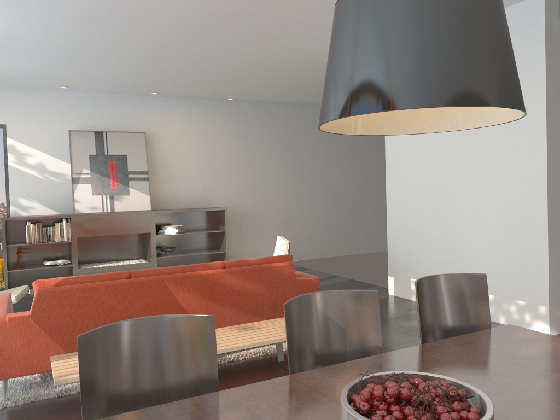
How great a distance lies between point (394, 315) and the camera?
540 cm

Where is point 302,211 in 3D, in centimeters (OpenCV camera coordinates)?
(45, 13, 987)

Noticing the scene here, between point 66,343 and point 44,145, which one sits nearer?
point 66,343

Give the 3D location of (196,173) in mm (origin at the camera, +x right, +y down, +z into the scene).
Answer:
(-1529, -585, 8834)

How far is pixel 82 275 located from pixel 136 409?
2036 mm

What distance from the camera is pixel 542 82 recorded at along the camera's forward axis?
14.6 feet

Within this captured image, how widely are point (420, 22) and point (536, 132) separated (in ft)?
13.0

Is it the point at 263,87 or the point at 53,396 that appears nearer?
the point at 53,396

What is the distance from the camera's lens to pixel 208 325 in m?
1.81

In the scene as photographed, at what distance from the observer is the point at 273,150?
9555 mm

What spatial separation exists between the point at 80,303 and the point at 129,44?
10.8ft

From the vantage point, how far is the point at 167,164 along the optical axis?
858cm

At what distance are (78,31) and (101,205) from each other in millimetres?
3323

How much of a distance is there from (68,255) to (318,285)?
4981 mm

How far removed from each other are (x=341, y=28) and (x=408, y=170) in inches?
195

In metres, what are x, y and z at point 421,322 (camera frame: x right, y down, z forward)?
(0.67, 0.56, 2.31)

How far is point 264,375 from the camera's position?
12.3 feet

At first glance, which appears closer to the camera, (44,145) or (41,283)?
(41,283)

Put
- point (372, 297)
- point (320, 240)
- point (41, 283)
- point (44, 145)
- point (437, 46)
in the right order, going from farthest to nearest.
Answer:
point (320, 240) > point (44, 145) > point (41, 283) > point (372, 297) > point (437, 46)

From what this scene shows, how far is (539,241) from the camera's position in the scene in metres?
4.54

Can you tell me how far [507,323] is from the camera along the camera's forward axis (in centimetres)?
488

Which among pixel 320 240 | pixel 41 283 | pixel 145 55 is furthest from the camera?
pixel 320 240

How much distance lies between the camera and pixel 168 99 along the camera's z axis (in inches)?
338
